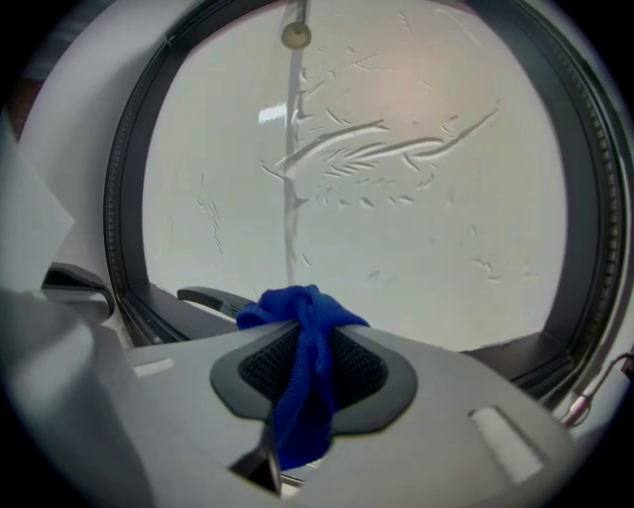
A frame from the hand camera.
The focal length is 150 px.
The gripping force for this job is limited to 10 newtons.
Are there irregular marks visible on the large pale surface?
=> Yes, there are several.
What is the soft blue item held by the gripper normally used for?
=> Wiping and cleaning surfaces
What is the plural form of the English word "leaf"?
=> The plural form of "leaf" is "leaves".
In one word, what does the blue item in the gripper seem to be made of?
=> Fabric
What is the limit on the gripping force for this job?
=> The gripping force is limited to 10 newtons.
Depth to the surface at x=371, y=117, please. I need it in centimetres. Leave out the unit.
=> 10.4
